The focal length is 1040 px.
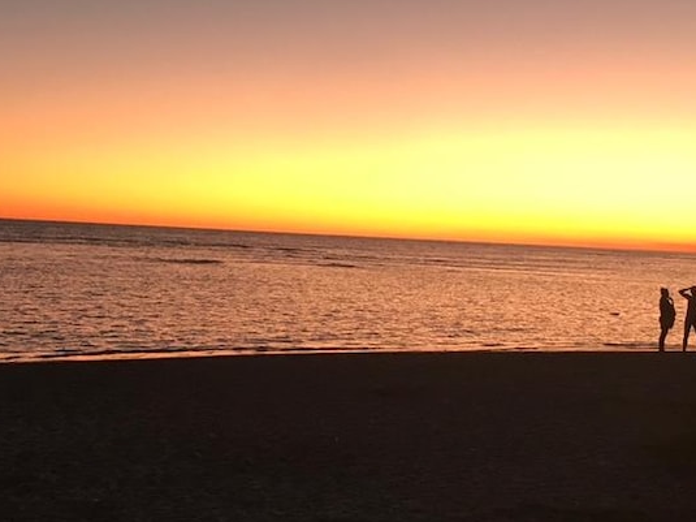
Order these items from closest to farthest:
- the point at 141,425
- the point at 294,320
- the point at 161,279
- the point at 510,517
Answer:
the point at 510,517
the point at 141,425
the point at 294,320
the point at 161,279

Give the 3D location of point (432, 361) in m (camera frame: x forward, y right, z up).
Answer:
(28.77, 2.36, -2.80)

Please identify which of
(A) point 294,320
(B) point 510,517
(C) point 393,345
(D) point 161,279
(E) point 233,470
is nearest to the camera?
(B) point 510,517

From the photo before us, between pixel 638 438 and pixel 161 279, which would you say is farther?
pixel 161 279

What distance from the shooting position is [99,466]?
15.0m

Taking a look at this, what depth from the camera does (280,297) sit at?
6403 cm

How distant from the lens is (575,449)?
1667 centimetres

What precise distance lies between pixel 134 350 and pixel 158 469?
19.9 m

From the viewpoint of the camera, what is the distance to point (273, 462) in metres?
15.5

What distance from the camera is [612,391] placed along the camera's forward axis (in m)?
22.7

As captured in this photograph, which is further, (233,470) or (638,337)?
(638,337)

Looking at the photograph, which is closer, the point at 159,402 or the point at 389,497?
the point at 389,497

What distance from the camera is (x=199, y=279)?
79.0 m

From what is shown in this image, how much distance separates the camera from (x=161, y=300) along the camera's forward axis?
5709cm

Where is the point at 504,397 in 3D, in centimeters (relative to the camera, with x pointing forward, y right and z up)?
(2216, 336, -295)

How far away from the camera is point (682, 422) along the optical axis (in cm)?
1897

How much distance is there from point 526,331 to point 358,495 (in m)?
35.3

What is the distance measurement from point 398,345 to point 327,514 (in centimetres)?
2698

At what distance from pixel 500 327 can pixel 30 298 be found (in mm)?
23940

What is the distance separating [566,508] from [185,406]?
9.20 metres

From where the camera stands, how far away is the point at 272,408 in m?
20.2

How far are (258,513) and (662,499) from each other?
5.28 m

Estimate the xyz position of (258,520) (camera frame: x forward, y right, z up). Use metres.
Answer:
(12.46, -1.08, -3.12)
